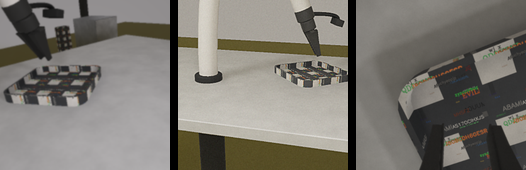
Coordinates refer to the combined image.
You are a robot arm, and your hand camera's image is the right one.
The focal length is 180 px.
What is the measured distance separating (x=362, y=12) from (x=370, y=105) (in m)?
0.084

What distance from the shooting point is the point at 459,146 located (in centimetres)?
18.0

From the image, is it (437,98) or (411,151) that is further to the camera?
(411,151)

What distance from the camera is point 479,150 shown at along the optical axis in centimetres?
18.0

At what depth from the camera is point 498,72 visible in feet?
0.515

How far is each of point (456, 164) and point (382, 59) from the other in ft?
0.420

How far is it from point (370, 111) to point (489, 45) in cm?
12.8

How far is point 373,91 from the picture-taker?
0.174 meters

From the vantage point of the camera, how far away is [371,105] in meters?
0.178

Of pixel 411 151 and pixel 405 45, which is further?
pixel 411 151

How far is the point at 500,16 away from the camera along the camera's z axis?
148mm

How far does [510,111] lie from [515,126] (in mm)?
17

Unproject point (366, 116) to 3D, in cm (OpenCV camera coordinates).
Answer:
(-7.3, 3.1, 18.1)

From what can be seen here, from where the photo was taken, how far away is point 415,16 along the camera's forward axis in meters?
0.153

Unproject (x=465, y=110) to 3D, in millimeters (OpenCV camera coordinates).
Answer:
(23, 24, 169)

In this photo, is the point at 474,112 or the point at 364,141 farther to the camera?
the point at 364,141

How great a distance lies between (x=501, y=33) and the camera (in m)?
0.151
